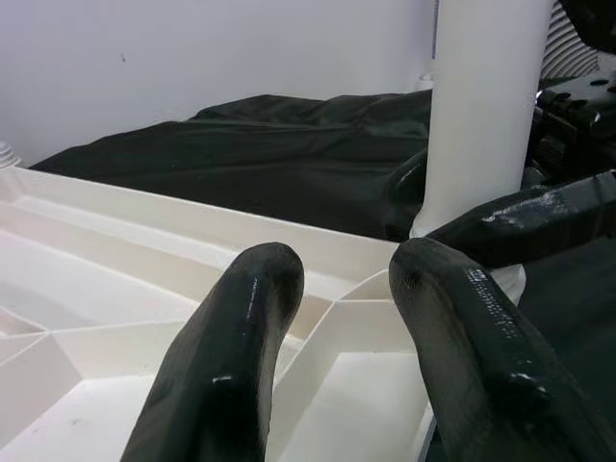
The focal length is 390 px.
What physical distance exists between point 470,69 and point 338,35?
83.2 cm

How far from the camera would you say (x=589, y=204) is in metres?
0.134

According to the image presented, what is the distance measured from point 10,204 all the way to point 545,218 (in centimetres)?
41.7

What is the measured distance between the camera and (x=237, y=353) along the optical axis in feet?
0.197

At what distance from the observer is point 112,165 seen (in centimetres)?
44.8

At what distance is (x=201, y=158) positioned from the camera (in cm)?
44.9

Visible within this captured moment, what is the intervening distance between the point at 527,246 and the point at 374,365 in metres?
0.081

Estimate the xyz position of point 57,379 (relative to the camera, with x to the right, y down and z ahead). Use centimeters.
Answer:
(-11.8, 6.9, 18.1)

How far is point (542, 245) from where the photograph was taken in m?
0.140

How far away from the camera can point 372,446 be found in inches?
5.72

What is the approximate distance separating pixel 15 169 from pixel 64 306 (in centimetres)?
23.8

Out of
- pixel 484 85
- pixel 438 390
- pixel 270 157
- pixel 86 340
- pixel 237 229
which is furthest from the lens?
pixel 270 157

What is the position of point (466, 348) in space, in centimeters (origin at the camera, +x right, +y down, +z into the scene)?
(2.4, 1.9, 6.1)

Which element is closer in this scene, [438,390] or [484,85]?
[438,390]

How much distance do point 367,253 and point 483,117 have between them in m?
0.100

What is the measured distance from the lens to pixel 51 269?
10.90 inches

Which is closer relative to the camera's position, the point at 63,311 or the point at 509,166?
the point at 509,166

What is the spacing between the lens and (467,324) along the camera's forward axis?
6.3 cm

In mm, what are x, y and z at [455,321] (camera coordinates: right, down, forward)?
(24, 15, 65)

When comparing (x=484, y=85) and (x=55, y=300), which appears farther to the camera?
(x=55, y=300)

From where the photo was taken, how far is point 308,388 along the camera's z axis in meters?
0.164

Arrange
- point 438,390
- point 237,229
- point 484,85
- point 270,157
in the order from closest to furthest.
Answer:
point 438,390 < point 484,85 < point 237,229 < point 270,157

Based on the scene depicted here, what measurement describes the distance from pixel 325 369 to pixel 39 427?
4.95 inches
